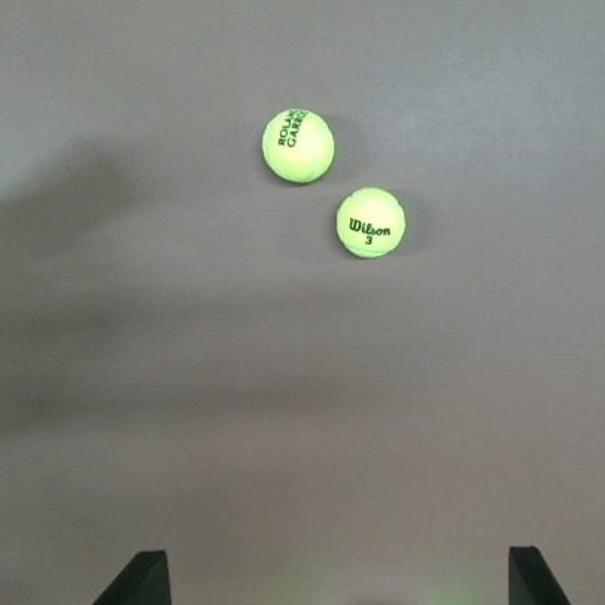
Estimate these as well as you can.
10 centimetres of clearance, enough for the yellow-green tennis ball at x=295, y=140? Yes
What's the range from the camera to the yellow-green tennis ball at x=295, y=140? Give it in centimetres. Approx. 52.3 centimetres
